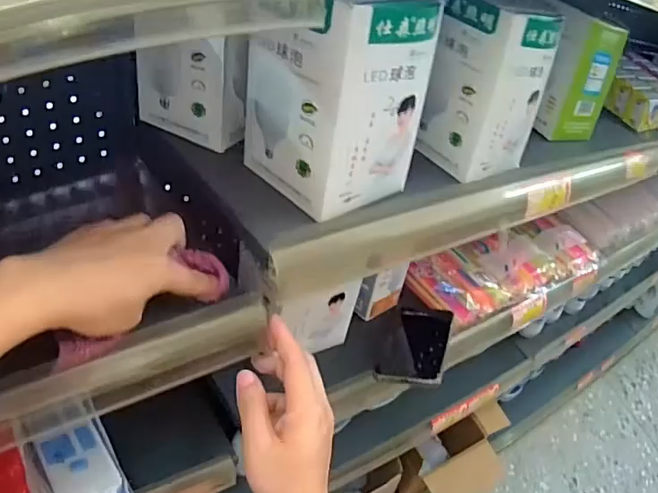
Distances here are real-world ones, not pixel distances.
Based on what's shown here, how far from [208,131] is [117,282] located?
21.0 centimetres

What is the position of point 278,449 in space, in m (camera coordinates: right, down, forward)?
(-0.032, 0.136, 0.352)

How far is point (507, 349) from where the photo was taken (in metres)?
1.07

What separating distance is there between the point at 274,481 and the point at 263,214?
20.2cm

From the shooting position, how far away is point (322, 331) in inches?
24.09

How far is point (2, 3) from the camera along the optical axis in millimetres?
189

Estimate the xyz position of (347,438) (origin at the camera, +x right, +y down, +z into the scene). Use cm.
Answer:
(3.8, 31.9, 88.9)

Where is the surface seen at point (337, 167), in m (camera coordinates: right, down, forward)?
(0.007, -0.058, 0.400)

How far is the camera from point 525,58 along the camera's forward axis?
1.457 ft

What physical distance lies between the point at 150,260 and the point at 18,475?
30.9 cm

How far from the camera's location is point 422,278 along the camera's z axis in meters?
0.75

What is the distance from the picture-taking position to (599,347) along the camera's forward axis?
1.63 metres

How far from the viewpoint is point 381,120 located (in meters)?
0.39

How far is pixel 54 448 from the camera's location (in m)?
0.49

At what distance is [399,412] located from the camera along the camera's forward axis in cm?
90.9
